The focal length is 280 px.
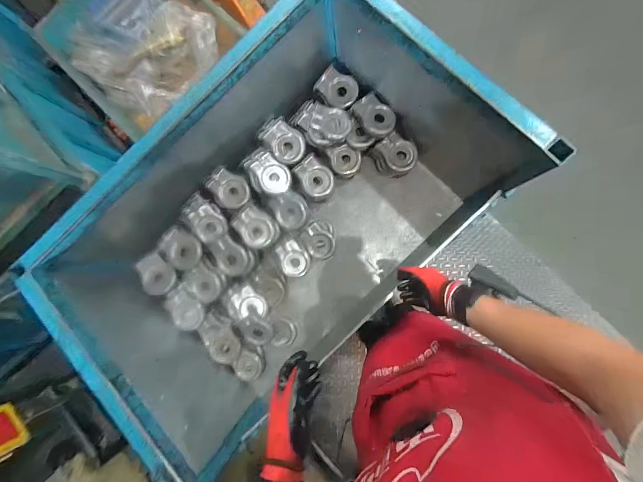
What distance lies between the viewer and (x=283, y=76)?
0.79 m

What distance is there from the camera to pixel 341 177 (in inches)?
36.00

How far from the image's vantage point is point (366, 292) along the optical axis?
90.2 centimetres

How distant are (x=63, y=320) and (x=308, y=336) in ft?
1.97

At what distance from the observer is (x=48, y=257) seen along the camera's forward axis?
0.61m

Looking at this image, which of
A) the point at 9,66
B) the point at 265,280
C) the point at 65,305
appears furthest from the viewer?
the point at 9,66

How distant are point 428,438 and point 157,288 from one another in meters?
0.82

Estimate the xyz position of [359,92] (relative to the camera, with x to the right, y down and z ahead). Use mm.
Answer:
(114, -444, 845)

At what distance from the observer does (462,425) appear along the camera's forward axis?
8.99 inches

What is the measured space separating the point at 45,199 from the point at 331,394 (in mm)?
1251

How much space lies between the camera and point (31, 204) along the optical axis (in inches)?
37.15

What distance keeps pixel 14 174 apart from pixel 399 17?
1127 mm

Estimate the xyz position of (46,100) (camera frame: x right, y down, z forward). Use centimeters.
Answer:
(-119.7, -61.0, 122.5)

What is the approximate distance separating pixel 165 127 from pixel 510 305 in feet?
2.31

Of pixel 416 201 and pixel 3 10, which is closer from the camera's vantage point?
pixel 416 201

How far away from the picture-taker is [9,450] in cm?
42.7

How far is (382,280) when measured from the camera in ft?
2.94

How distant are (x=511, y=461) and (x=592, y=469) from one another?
0.130ft

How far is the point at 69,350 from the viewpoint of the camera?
564mm

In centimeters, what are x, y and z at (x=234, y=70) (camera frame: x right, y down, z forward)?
(-18.5, -36.3, 59.8)

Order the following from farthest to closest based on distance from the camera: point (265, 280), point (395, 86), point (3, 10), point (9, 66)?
point (3, 10), point (9, 66), point (265, 280), point (395, 86)

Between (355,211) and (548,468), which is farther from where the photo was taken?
(355,211)

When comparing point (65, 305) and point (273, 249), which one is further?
point (273, 249)
